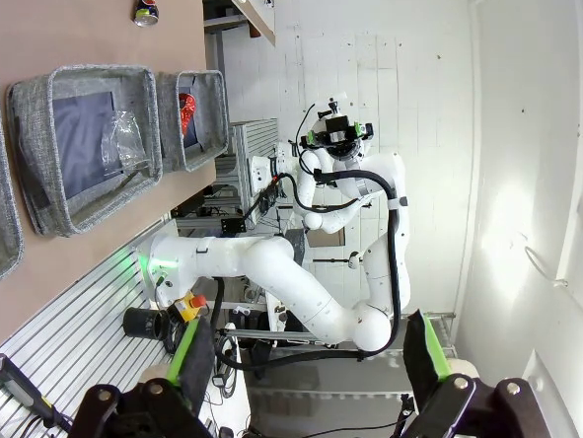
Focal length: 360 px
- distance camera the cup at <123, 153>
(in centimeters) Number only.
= 62.2
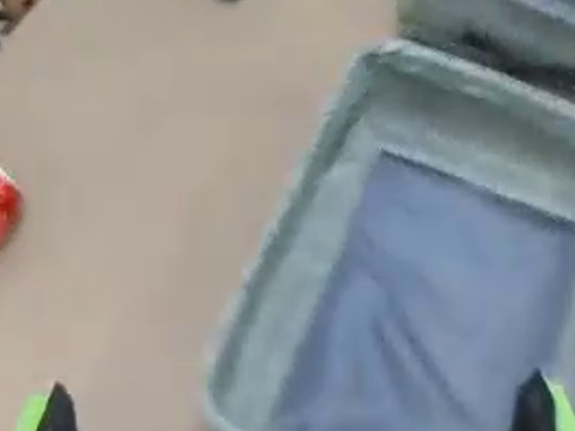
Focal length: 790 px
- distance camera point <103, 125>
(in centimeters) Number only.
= 56.6
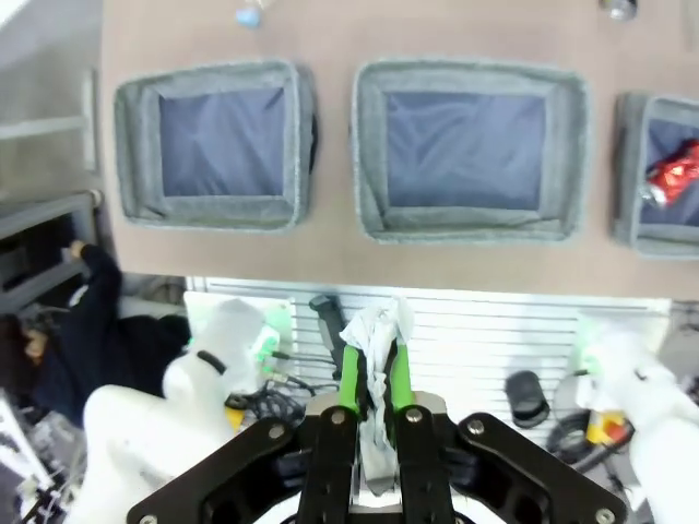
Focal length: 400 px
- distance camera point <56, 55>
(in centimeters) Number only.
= 134.8
